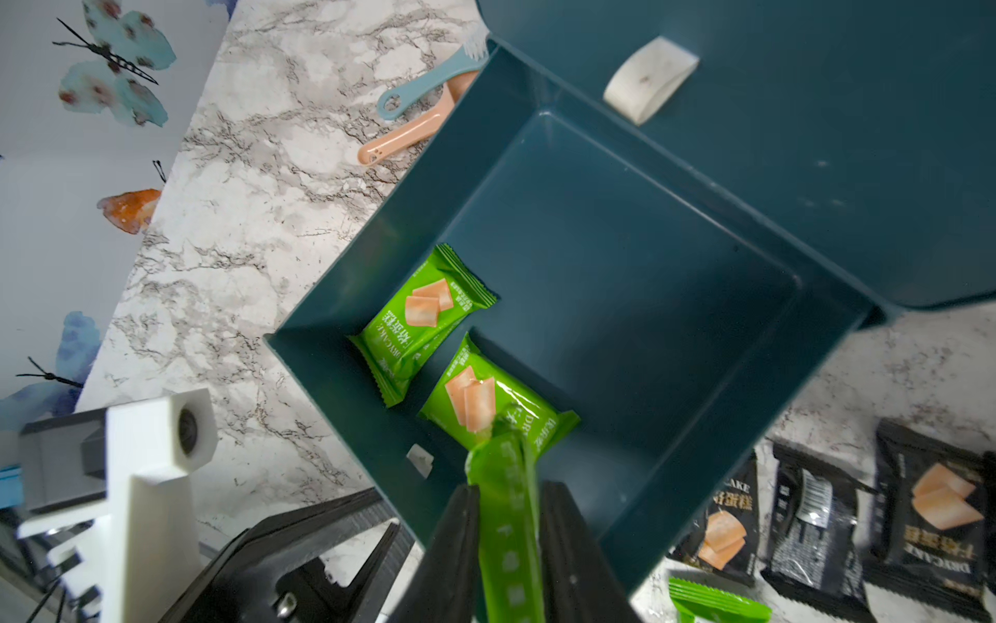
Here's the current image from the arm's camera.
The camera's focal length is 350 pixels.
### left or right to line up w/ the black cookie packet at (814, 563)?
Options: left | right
right

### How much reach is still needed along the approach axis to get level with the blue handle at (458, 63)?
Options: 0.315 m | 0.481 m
0.315 m

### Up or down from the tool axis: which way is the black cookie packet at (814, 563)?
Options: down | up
down

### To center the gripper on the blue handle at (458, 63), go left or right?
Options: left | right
left

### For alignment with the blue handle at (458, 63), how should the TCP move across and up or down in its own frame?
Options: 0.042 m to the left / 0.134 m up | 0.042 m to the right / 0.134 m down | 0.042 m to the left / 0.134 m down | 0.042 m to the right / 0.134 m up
0.042 m to the left / 0.134 m up

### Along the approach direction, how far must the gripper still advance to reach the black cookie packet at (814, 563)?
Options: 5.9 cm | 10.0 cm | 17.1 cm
5.9 cm

